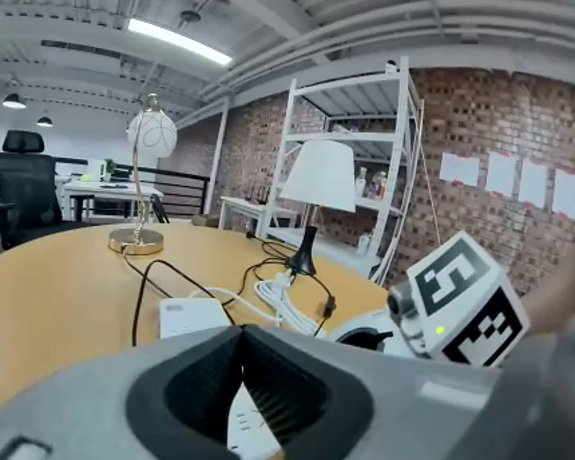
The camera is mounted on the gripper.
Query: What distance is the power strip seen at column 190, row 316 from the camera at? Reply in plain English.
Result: The camera sees the power strip seen at column 190, row 316 at a depth of 232 mm.
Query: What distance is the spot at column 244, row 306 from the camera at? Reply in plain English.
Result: The camera sees the spot at column 244, row 306 at a depth of 338 mm.
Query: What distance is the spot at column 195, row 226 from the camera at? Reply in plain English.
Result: The camera sees the spot at column 195, row 226 at a depth of 771 mm.
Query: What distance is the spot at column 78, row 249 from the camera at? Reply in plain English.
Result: The camera sees the spot at column 78, row 249 at a depth of 310 mm.
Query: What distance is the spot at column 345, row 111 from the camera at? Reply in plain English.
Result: The camera sees the spot at column 345, row 111 at a depth of 1875 mm.
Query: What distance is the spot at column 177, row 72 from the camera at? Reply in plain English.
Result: The camera sees the spot at column 177, row 72 at a depth of 2743 mm.
